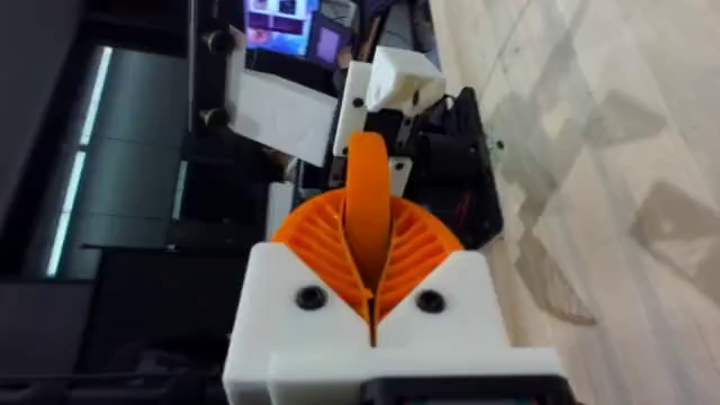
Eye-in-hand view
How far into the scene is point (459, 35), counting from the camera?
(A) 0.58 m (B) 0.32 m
(A) 0.58 m
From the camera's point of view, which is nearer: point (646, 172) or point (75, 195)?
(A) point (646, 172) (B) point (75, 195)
(A) point (646, 172)
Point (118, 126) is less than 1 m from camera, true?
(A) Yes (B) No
(B) No
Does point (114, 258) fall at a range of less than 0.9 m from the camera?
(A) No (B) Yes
(A) No
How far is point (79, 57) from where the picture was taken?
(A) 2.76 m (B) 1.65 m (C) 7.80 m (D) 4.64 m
(A) 2.76 m
